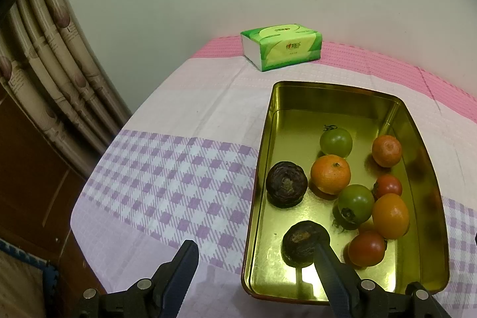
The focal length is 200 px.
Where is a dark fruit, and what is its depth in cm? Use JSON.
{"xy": [286, 182], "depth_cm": 18.4}
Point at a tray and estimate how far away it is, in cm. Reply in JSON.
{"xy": [302, 109], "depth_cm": 25.7}
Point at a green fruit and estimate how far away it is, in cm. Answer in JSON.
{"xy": [336, 142], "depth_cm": 19.7}
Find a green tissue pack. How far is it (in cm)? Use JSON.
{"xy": [275, 47], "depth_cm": 28.8}
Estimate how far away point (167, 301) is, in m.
0.069
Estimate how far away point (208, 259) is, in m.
0.181
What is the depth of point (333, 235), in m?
0.179
